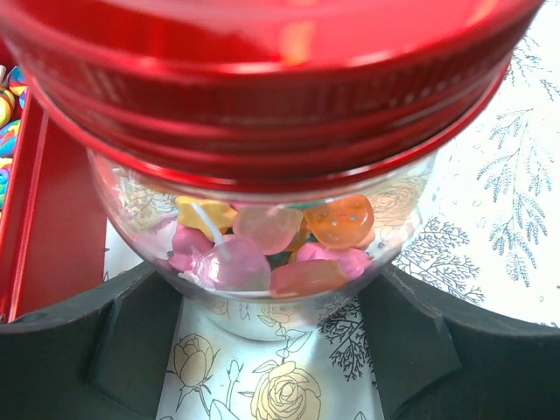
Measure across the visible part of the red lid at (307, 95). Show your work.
Physical size ≈ 6.6 cm
Opposite edges: (47, 95), (480, 95)
Size in pixels = 480 - 47 = 433 px
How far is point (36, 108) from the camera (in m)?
0.117
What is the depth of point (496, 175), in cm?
17.2
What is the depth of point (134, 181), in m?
0.065
